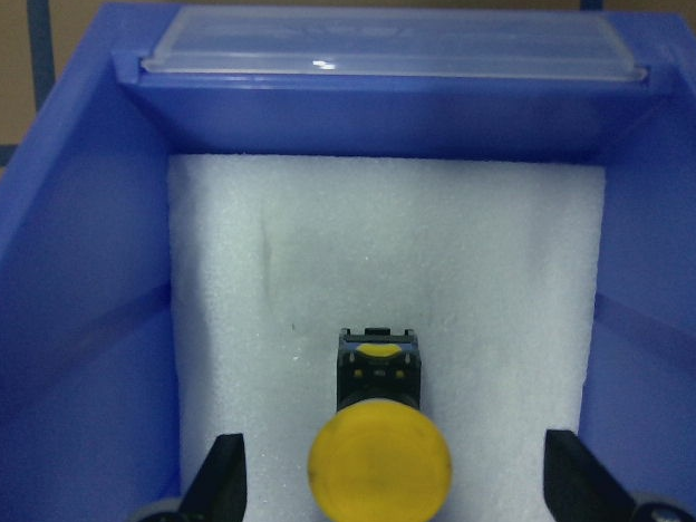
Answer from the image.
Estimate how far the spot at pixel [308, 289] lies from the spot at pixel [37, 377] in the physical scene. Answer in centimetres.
About 10.0 centimetres, straight-line.
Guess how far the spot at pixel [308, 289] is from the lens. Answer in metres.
Maybe 0.206 metres.
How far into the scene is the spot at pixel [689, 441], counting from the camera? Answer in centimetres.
About 15.0 centimetres.
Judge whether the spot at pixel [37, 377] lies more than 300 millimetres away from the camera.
No.
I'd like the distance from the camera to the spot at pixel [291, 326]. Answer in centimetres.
Maybe 20.8 centimetres.
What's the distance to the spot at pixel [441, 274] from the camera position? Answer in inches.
Roughly 8.0 inches.
